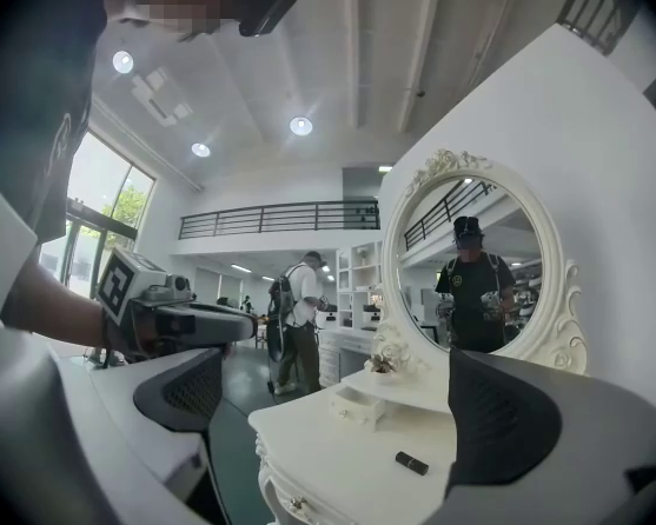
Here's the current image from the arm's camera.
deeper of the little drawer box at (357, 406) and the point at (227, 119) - the point at (227, 119)
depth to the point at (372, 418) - 1.2 feet
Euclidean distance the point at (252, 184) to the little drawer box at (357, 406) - 17.7 feet
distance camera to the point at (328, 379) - 6.2 feet
